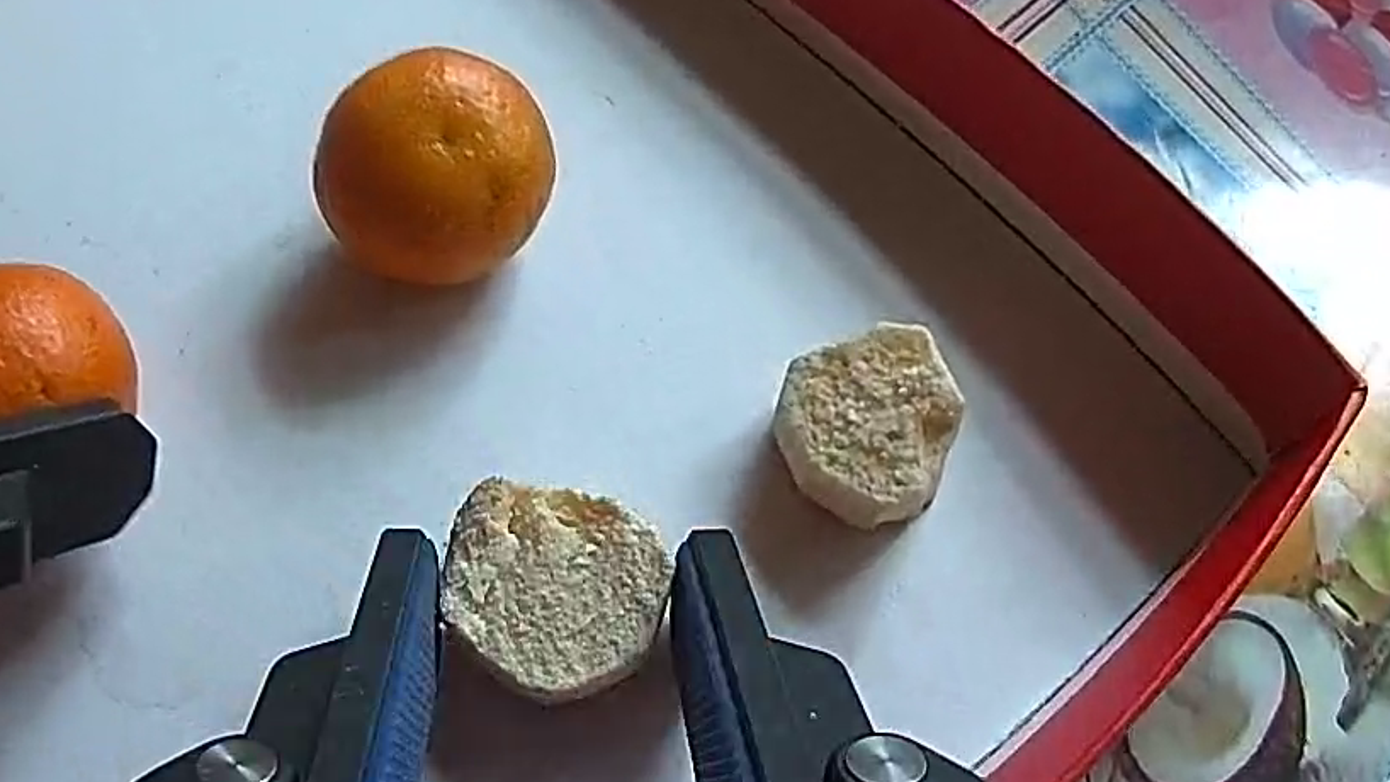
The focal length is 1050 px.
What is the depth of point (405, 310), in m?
0.16
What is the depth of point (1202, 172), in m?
0.17
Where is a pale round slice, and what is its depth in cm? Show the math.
Location: (551, 578)
Edge pixels: (528, 696), (576, 491)
Span in the image = sqrt((576 - 528)^2 + (696 - 491)^2) = 211 px
Real span ≈ 2.4 cm
Distance from the camera = focal length * real span / span in the image = 1050 * 2.4 / 211 = 11.9 cm
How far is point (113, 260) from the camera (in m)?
0.17
